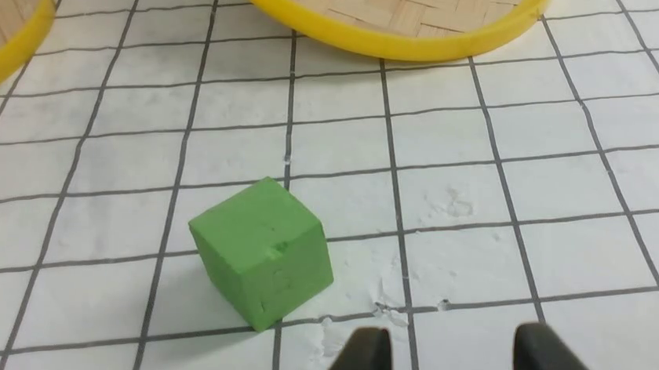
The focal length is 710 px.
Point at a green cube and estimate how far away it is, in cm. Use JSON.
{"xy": [260, 233], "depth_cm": 24.4}
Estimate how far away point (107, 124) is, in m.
0.349
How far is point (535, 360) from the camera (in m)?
0.099
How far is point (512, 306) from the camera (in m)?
0.263
